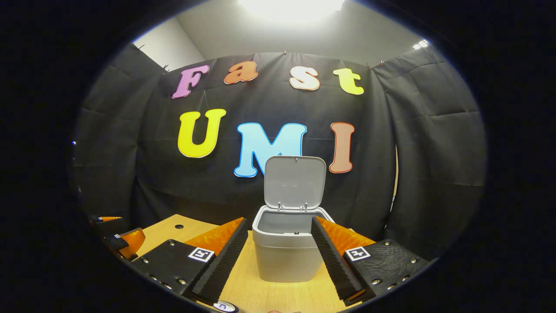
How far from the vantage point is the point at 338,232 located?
10.3cm

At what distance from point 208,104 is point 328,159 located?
0.744 m

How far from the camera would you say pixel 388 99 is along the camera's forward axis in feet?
1.933

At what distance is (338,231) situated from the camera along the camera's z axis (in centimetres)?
10.4

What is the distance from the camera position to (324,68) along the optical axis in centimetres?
68.3

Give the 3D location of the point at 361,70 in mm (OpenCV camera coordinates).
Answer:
(603, -753, 671)

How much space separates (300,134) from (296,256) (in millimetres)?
565

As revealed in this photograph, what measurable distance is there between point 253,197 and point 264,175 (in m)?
0.295

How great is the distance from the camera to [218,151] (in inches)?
25.47

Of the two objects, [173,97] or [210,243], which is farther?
[173,97]

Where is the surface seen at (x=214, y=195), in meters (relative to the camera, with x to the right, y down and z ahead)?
(-0.346, 0.213, 0.653)

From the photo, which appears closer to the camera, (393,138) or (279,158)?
(279,158)

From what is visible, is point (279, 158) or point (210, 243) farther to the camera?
point (279, 158)

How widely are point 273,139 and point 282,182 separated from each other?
29.6 centimetres

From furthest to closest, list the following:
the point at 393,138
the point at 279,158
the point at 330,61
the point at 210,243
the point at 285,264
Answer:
the point at 330,61 → the point at 393,138 → the point at 279,158 → the point at 285,264 → the point at 210,243

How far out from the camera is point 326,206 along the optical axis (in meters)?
0.686

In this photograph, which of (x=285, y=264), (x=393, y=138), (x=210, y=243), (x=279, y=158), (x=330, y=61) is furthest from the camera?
(x=330, y=61)

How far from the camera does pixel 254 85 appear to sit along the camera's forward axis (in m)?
0.664

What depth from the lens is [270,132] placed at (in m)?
0.650

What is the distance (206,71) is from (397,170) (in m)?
1.410

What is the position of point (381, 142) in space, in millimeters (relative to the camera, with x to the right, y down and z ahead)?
(589, -119, 641)

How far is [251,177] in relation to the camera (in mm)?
644

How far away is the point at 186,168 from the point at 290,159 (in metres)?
0.591
